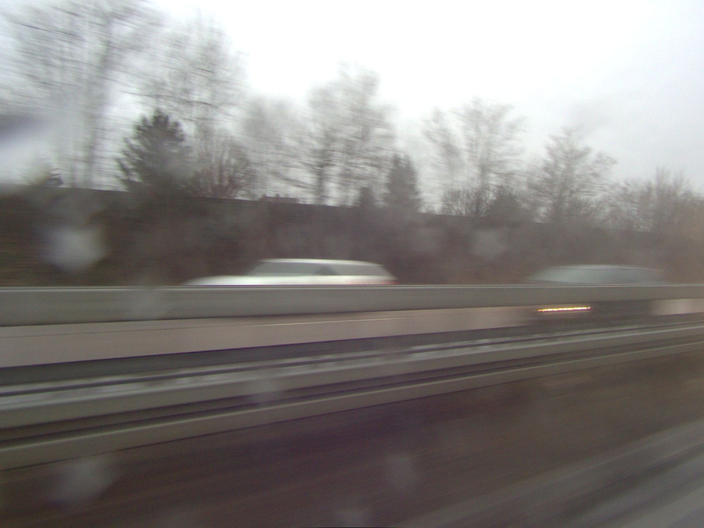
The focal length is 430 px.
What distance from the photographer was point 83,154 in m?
21.2

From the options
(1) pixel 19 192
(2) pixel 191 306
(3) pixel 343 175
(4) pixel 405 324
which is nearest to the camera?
(2) pixel 191 306

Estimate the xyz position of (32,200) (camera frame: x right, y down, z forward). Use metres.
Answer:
(-15.49, -2.93, 21.14)

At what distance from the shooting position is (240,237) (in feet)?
73.1

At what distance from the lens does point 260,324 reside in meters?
2.88

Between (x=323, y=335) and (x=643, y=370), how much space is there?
476cm

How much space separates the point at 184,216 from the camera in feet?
86.3

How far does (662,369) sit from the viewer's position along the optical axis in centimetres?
576

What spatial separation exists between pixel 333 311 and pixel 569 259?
3579 cm

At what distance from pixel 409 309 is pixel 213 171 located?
67.5 ft

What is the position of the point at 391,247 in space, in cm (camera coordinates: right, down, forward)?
(268, -104, 2912)

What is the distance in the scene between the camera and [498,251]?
30.8 metres

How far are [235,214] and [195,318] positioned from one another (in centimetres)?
2420

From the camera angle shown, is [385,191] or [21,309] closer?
[21,309]

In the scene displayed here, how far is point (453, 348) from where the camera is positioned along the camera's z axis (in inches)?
162

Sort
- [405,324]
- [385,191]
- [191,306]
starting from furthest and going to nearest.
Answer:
1. [385,191]
2. [405,324]
3. [191,306]

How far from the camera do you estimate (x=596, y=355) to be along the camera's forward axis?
15.0 ft

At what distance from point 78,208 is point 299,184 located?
12018 millimetres

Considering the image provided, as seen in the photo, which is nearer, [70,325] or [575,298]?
[70,325]

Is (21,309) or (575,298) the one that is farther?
(575,298)

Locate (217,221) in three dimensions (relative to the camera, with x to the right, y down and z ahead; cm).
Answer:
(-798, -242, 2586)

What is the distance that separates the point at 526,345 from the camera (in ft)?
13.4

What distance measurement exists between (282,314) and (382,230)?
2932 cm
